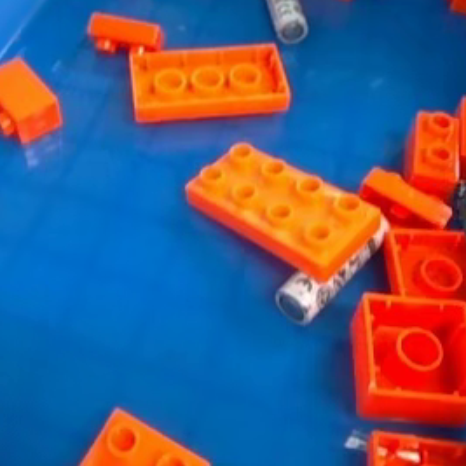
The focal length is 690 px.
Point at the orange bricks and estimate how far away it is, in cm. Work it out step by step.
Pixel: (212, 81)
Endpoints: (133, 88), (286, 76)
Size in the image = √((286 - 133)² + (88 - 76)²) = 153 px
Actual size ≈ 5.7 cm
Distance = focal length × actual size / size in the image = 690 × 5.7 / 153 = 25.7 cm
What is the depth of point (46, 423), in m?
0.185
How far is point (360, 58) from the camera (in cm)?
28.0
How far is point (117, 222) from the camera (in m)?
0.228
